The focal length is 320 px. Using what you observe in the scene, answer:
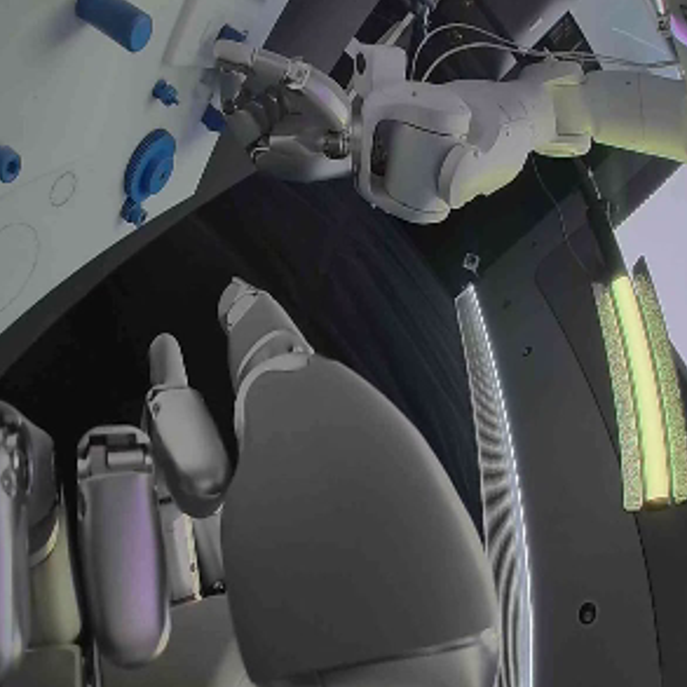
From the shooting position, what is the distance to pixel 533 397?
5.741ft

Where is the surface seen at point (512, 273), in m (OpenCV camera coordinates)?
(1.508, -0.524, 2.696)

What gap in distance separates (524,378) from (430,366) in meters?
0.666

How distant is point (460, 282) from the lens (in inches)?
121.25

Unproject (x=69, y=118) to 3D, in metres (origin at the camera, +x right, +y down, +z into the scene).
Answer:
(-0.150, -0.119, 0.126)

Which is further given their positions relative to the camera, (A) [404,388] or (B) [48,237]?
(A) [404,388]

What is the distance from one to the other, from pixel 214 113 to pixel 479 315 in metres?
2.694

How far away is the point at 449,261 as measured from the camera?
9.921 feet

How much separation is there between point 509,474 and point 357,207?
1635mm

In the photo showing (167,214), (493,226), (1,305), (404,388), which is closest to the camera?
(1,305)

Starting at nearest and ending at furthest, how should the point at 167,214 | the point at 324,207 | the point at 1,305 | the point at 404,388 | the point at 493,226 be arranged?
1. the point at 1,305
2. the point at 167,214
3. the point at 404,388
4. the point at 324,207
5. the point at 493,226

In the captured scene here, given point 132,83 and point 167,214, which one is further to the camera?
point 167,214

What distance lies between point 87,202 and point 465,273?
321.6 centimetres

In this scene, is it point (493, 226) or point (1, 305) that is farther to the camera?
point (493, 226)

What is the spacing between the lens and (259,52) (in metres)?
0.227

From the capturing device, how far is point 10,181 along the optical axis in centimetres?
8.6

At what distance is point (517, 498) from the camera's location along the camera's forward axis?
1.418 m

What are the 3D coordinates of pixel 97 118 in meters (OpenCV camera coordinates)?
(-0.150, -0.130, 0.151)

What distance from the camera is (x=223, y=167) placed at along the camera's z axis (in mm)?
468

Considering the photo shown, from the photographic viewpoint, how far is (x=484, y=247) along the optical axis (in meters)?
2.990

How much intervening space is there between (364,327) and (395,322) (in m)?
0.344

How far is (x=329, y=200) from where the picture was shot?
1875 mm

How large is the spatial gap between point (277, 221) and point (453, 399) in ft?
4.197
